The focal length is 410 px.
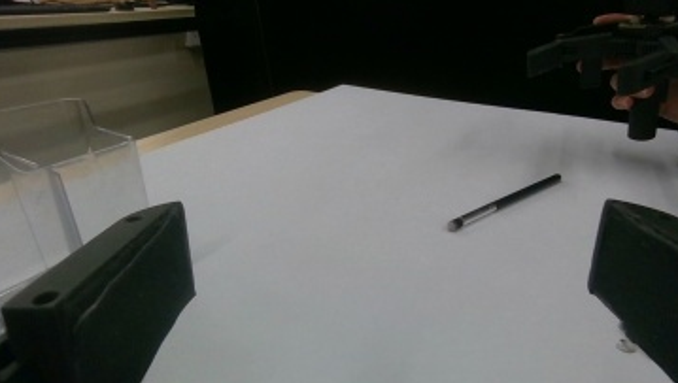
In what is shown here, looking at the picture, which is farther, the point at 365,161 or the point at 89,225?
the point at 365,161

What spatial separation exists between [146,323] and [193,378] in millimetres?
139

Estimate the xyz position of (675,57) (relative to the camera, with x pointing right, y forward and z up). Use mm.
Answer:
(249, 293, 99)

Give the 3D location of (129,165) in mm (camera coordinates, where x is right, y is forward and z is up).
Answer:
(-115, 228, 15)

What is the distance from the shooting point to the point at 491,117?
0.559 m

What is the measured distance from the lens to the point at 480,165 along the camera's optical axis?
1.364 feet

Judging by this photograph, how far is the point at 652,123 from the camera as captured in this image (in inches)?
14.91

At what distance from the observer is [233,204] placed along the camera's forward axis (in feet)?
1.114

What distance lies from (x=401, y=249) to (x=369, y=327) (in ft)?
0.250

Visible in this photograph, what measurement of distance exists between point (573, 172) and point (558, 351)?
0.815 feet

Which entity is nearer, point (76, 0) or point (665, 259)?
point (665, 259)

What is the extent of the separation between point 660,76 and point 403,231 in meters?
0.223

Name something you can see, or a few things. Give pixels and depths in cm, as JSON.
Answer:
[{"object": "pen", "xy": [505, 200], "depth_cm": 33.6}, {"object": "organiser", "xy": [33, 197], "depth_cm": 19.0}]

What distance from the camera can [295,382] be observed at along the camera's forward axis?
0.190 meters

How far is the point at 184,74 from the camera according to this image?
1876 millimetres

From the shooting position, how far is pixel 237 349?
0.679ft

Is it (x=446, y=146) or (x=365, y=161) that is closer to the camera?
(x=365, y=161)

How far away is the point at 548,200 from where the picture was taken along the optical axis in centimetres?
34.8
